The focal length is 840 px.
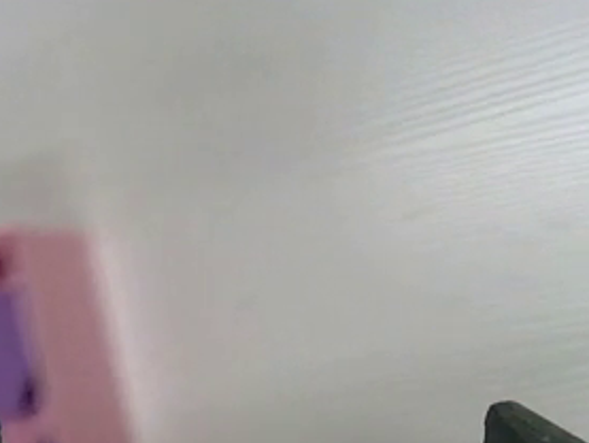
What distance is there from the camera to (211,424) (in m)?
0.39

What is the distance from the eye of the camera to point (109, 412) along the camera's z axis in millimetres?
385

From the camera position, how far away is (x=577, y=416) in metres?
0.35

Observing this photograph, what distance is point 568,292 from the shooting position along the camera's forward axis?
0.36 meters

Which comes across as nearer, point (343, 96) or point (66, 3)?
point (343, 96)

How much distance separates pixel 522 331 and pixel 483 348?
18 millimetres

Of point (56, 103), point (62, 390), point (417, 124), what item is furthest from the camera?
point (56, 103)

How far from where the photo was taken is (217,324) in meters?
0.39

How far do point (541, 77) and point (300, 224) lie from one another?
0.12 meters

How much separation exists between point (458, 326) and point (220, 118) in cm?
14.3

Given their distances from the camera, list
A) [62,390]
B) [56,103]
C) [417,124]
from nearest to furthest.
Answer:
[62,390]
[417,124]
[56,103]

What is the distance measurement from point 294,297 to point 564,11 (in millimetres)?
166

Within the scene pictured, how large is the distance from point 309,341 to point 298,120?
9.9cm

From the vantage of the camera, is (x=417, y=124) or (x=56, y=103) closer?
(x=417, y=124)

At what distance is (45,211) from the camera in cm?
40.8

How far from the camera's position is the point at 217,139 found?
0.39m

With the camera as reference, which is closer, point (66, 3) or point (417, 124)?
point (417, 124)

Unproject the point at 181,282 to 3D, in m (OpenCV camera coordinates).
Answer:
(-0.053, 0.029, 0.392)

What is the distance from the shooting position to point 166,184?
39.5cm

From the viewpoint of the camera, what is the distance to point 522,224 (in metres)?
0.36

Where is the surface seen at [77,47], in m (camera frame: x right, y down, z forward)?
(-0.103, -0.081, 0.407)

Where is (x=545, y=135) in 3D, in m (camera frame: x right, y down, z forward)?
(0.106, -0.036, 0.363)

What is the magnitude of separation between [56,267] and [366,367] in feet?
0.48
